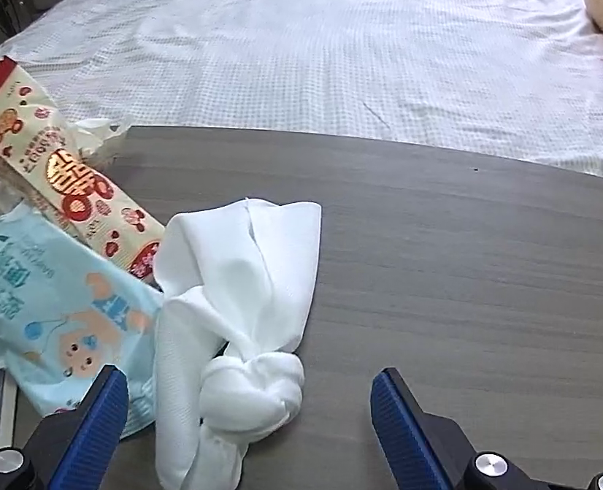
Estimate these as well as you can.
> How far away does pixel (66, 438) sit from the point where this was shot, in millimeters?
Roughly 77 millimeters.
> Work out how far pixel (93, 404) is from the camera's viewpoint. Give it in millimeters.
Roughly 91 millimeters.
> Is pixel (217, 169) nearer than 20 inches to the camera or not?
Yes.
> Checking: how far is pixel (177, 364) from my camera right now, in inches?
Roughly 4.8 inches.
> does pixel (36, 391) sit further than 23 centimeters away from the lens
No.
